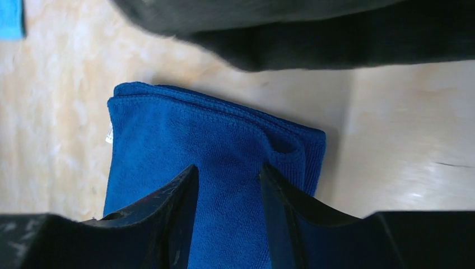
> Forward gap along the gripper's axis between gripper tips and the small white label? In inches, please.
2.1in
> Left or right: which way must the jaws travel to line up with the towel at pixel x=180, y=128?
Left
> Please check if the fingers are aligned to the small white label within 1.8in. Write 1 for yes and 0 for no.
0
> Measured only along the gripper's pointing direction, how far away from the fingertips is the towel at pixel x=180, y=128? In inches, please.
1.0in
